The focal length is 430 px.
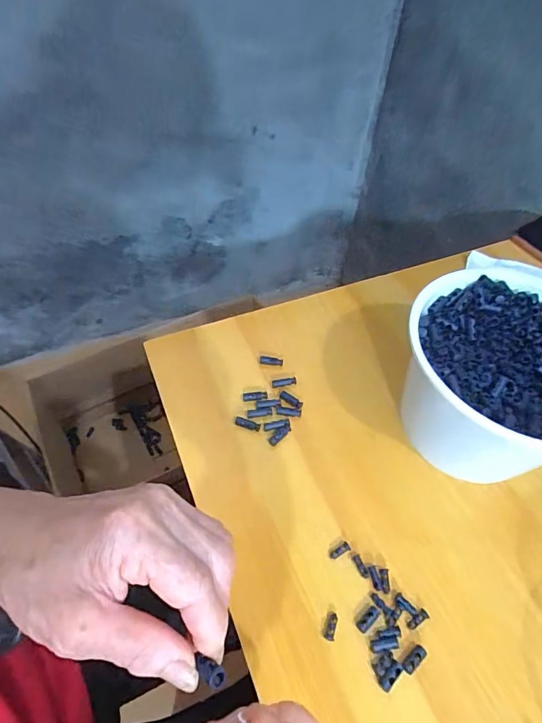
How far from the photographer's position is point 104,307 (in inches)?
39.71

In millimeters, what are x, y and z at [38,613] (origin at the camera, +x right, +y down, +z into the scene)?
(-96, 103, 175)

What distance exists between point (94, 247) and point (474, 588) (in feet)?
2.885

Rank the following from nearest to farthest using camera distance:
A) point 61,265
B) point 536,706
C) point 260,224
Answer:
point 536,706
point 61,265
point 260,224

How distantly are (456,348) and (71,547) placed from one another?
295 mm

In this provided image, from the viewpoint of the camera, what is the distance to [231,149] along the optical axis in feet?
2.862

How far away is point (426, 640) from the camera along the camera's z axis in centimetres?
29.4

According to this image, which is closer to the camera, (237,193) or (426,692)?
(426,692)

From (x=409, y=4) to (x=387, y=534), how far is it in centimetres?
83.9

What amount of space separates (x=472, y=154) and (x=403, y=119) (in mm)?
172

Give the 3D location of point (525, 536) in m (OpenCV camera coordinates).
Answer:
(0.206, 0.141, 0.343)

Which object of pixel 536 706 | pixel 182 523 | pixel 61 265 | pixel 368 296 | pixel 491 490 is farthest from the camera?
pixel 61 265

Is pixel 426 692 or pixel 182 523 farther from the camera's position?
pixel 426 692

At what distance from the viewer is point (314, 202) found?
3.239 ft

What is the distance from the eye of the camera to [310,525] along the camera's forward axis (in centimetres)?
34.0

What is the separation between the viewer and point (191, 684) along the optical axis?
7.34 inches

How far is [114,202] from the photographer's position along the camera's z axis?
2.695 ft

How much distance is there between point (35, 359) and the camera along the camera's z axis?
1.014 metres

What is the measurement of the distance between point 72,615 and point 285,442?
0.765ft

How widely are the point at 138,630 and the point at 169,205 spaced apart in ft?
2.764

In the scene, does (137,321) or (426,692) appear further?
(137,321)

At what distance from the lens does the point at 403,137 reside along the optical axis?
35.31 inches

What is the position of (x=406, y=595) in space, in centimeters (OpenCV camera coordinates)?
(9.9, 17.1, 31.2)
